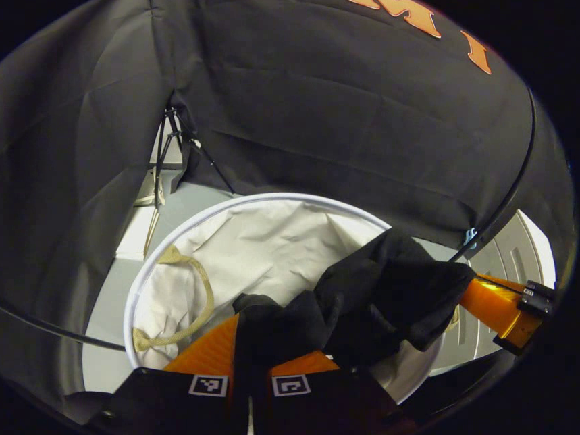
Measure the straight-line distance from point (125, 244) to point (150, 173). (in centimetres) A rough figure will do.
Around 38 centimetres.
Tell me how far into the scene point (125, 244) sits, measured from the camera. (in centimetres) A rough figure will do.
Around 74 centimetres.
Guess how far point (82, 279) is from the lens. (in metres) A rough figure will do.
Around 0.49 metres.
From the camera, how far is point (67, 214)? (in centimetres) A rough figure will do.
Around 41 centimetres.
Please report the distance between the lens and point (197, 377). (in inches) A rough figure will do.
Around 2 inches.
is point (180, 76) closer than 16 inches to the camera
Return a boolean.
False
